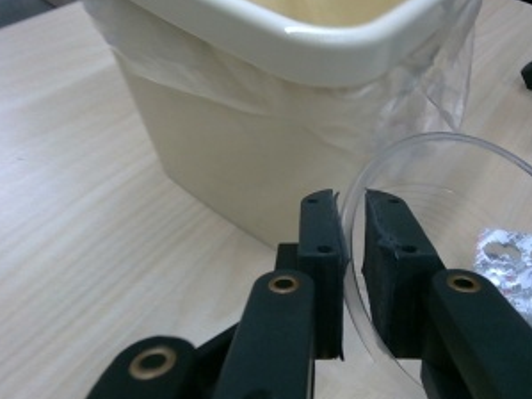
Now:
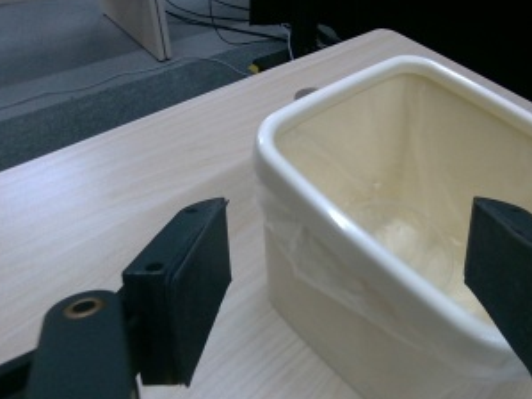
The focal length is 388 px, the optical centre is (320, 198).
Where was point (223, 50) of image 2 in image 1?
hidden
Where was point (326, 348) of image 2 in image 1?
[217, 194]
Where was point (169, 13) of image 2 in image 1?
out of view
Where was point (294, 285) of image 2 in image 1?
[162, 121]
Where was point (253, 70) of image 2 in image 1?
hidden
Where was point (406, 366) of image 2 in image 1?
[274, 158]
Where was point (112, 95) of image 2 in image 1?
hidden
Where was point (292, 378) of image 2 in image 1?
[190, 237]
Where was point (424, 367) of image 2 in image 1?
[286, 146]
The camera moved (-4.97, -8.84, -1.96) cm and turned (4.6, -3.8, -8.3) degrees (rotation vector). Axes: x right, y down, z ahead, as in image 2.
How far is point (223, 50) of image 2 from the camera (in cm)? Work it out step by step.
Match in image 1: hidden, so can't triangulate
Depth ≈ 183.5 cm
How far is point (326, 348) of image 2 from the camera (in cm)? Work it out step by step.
Match in image 1: (217, 194)
Lens distortion: small
Corrected for the turn = (217, 194) rotated by (-4.6, 3.8, 8.3) degrees = (243, 212)
Shift in y = 212 − 348 = -136 px
Pixels from centre = 212 − 198 = 14 px
Depth = (focal length × move down − pixels from centre × move ahead) / shift = (388 × (-8.84) − 14 × (-1.96)) / (-136) = (-3429.92 − (-27.44)) / (-136) = -3402.48 / (-136) = 25.0 cm
